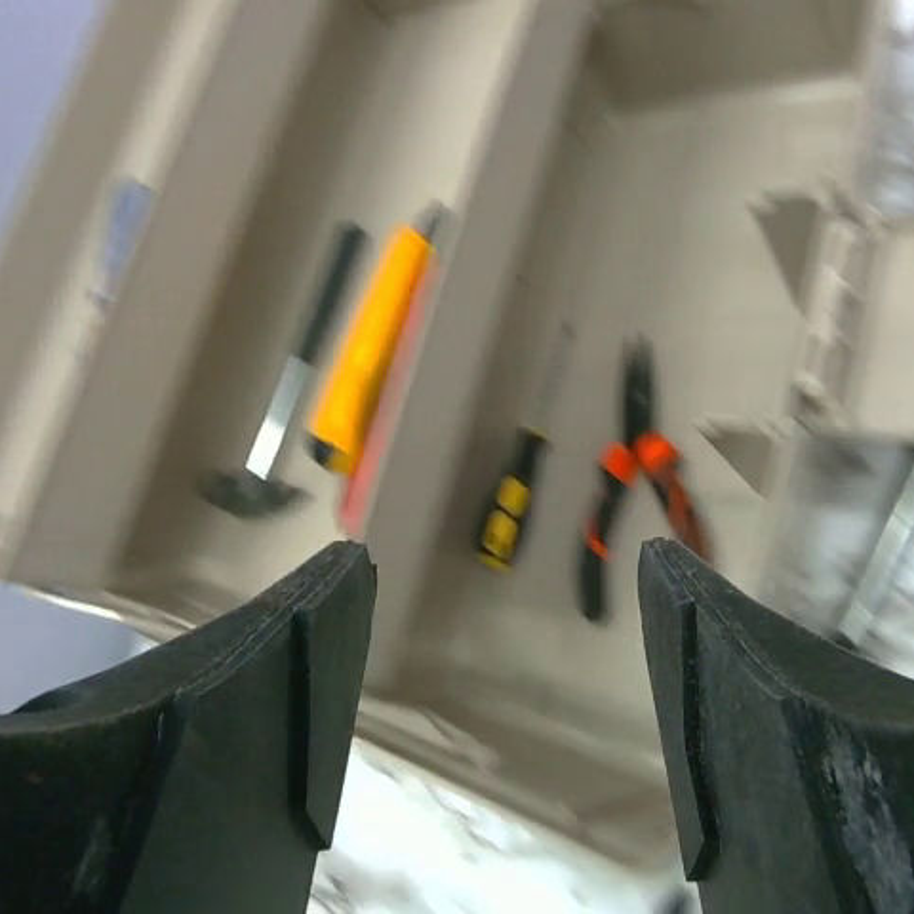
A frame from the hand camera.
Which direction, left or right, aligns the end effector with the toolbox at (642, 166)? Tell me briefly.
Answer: Should be right.
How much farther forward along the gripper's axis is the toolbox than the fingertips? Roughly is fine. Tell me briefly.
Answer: 374mm in the pointing direction.
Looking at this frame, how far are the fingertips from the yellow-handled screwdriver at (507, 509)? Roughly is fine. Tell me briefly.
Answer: Around 278mm, I'd say.
